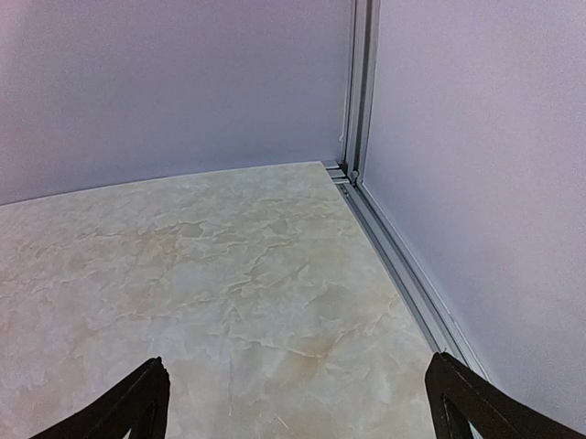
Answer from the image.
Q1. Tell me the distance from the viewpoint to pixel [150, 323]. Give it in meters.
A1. 0.23 m

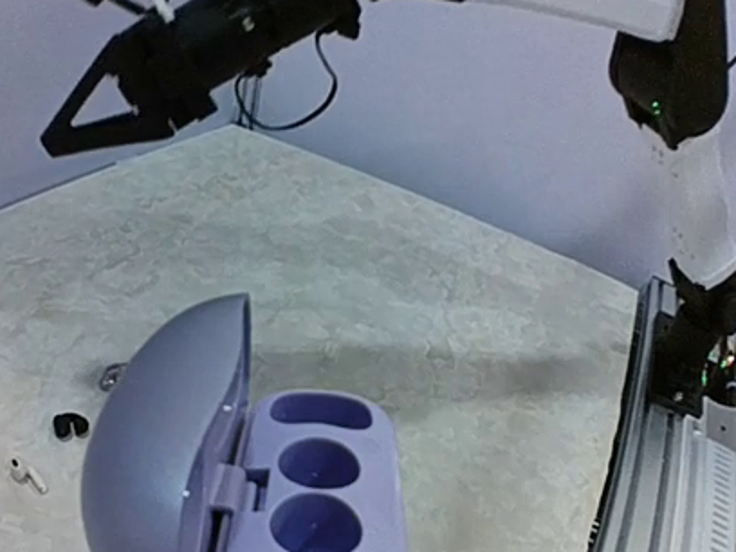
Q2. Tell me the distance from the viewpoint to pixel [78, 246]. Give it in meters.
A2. 0.61 m

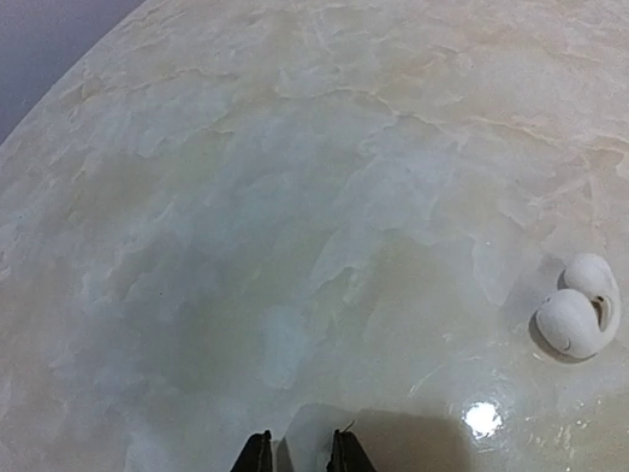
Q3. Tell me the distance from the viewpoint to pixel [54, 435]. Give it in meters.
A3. 0.12 m

